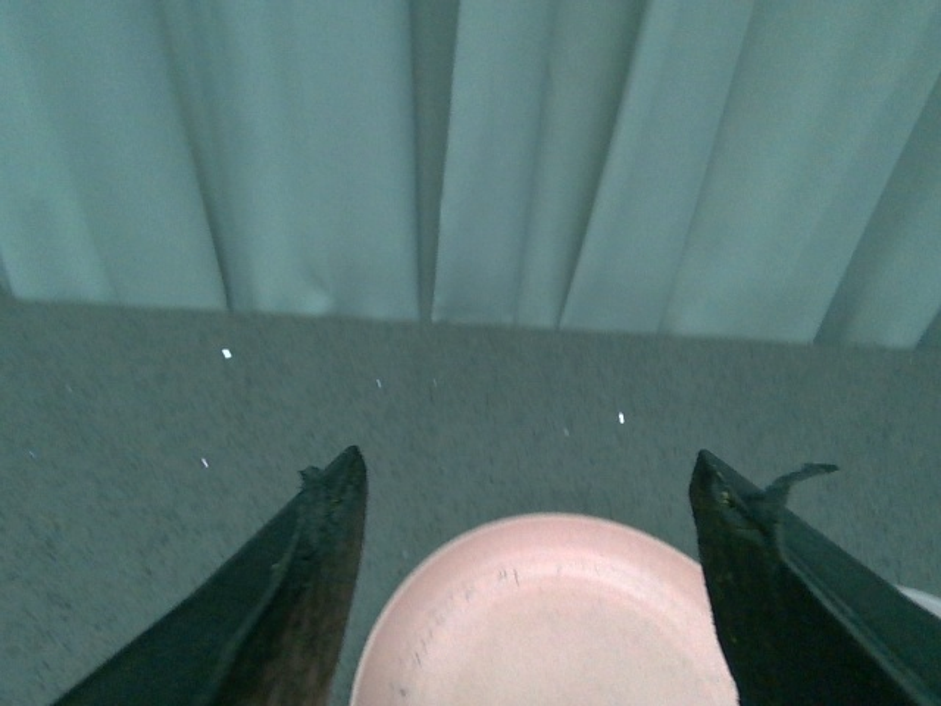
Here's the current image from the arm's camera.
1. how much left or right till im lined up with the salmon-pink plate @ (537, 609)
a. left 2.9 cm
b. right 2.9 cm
b. right 2.9 cm
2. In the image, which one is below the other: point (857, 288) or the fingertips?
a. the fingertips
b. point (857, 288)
a. the fingertips
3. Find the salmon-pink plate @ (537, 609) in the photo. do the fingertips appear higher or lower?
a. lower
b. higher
b. higher
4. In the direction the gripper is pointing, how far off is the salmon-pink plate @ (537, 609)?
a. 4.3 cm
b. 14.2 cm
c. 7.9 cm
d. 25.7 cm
b. 14.2 cm
